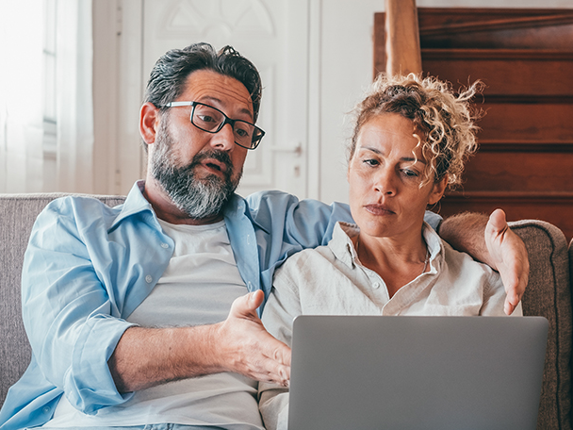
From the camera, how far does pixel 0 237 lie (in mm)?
1469

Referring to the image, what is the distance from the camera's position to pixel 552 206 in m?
2.57

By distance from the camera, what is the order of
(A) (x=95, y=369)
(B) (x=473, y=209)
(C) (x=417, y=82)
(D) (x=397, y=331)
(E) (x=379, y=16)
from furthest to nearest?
1. (E) (x=379, y=16)
2. (B) (x=473, y=209)
3. (C) (x=417, y=82)
4. (A) (x=95, y=369)
5. (D) (x=397, y=331)

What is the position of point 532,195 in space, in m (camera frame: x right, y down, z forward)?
(0.89, -0.07, 2.53)

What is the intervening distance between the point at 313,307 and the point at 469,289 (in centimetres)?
28

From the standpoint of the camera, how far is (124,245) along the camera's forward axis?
4.33 feet

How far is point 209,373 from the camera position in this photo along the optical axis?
3.71 ft

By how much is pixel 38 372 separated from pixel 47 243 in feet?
0.74

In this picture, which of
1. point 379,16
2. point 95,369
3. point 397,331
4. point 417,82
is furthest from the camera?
point 379,16

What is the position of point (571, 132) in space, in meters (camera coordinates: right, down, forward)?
(1.19, -0.34, 2.89)

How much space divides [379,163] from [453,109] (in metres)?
0.19

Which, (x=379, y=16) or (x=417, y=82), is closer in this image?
(x=417, y=82)

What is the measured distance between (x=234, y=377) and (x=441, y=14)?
122 inches

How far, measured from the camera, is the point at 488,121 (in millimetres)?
2925

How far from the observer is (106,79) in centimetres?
416

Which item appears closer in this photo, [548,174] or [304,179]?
[548,174]

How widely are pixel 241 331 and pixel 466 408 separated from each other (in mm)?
317

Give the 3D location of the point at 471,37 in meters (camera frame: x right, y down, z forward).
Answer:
(0.93, -0.89, 3.49)

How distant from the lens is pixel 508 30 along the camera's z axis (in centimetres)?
346

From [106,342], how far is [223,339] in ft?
0.63

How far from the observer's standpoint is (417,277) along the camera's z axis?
1253mm

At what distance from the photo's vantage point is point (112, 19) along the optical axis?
415cm

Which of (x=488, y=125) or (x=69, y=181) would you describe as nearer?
(x=488, y=125)
